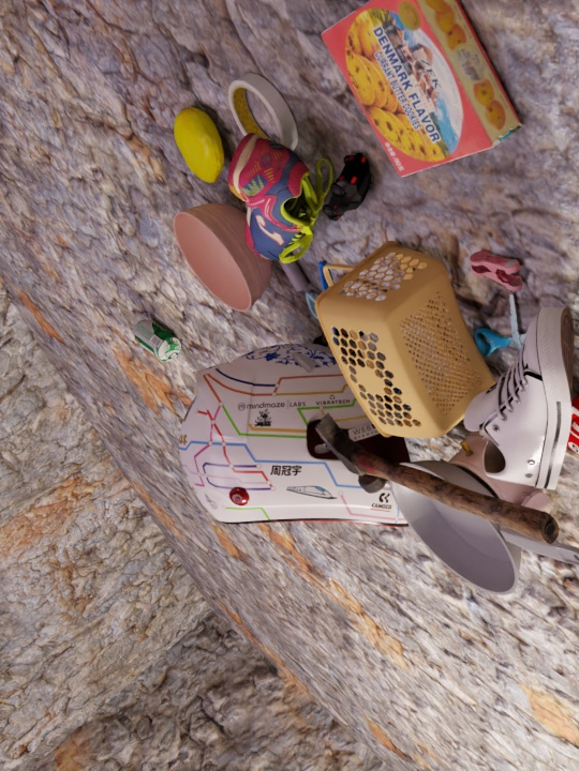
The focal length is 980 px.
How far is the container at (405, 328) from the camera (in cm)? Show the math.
Edges: (362, 259), (449, 431)
Physical size across the view ≈ 20.5 cm
Size in pixels = √((449 − 362)² + (431 − 259)²) = 193 px
Depth = focal length × physical size ÷ size in pixels = 980 × 20.5 ÷ 193 = 104.1 cm
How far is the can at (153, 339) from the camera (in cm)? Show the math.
Edges: (136, 321), (177, 355)
Physical size across the view ≈ 10.0 cm
Size in pixels = √((177 − 136)² + (355 − 321)²) = 53 px
Depth = focal length × physical size ÷ size in pixels = 980 × 10.0 ÷ 53 = 184.9 cm
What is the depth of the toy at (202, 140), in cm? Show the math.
Edges: (185, 108), (214, 182)
Physical size across the view ≈ 9.8 cm
Size in pixels = √((214 − 185)² + (182 − 108)²) = 79 px
Depth = focal length × physical size ÷ size in pixels = 980 × 9.8 ÷ 79 = 121.6 cm
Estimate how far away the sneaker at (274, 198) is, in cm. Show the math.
Edges: (288, 148), (253, 250)
Physical size across the view ≈ 11.9 cm
Size in pixels = √((288 − 253)² + (250 − 148)²) = 108 px
Depth = focal length × physical size ÷ size in pixels = 980 × 11.9 ÷ 108 = 108.0 cm
